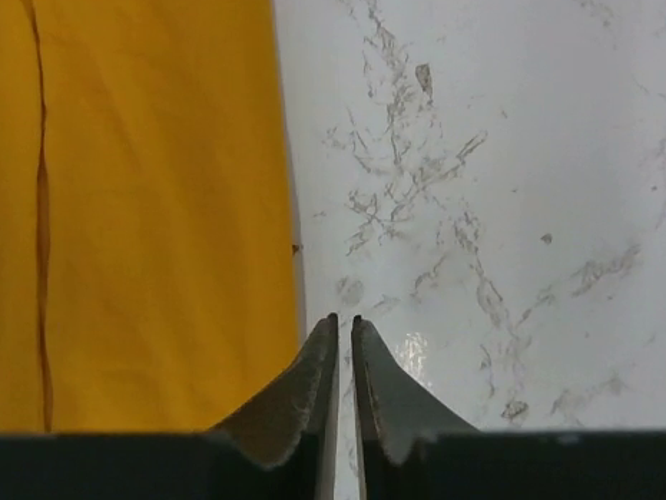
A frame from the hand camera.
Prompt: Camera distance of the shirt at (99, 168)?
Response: 25.3 cm

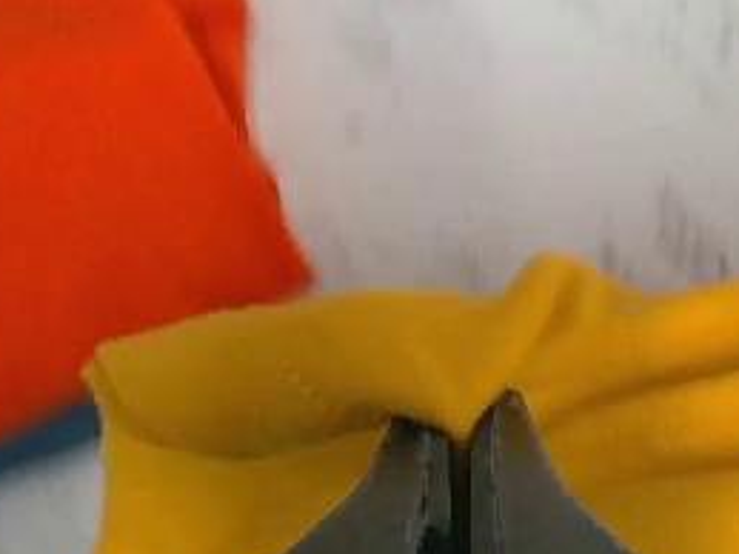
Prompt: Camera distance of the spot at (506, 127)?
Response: 52.6 cm

